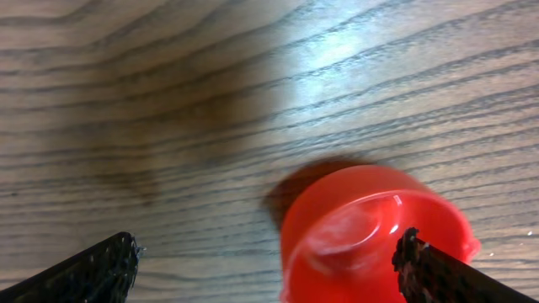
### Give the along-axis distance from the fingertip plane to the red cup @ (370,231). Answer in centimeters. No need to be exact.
2

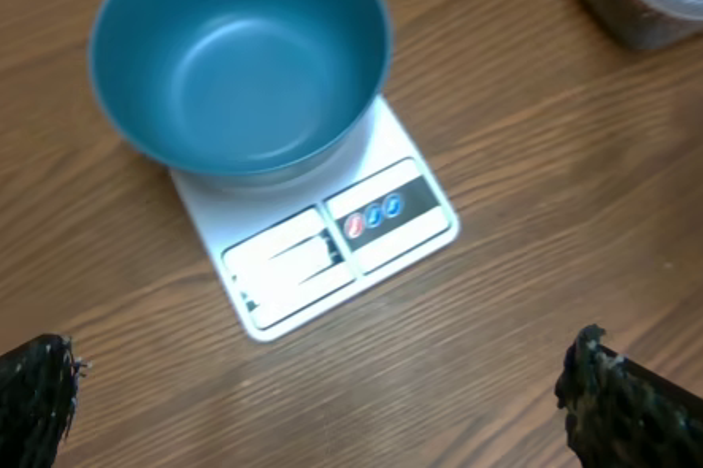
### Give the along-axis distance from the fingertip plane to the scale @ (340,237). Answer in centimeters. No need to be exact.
21

